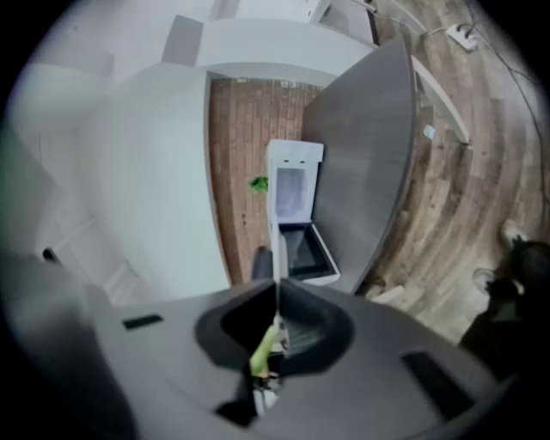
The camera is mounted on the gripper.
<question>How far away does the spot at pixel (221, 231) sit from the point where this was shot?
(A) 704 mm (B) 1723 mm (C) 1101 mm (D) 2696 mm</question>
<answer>(C)</answer>
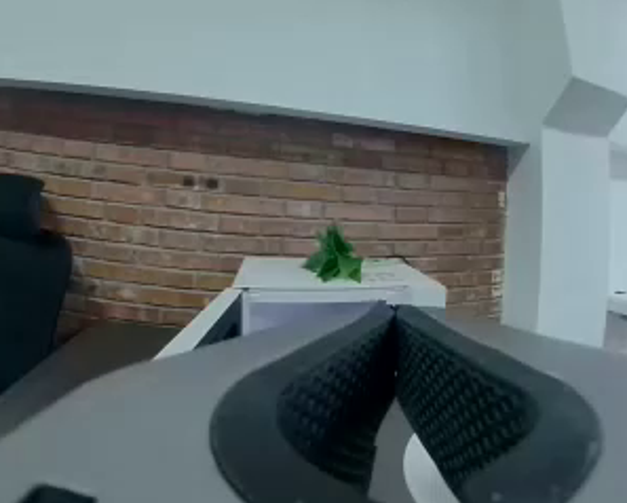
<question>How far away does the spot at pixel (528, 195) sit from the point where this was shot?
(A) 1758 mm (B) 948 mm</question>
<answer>(B)</answer>
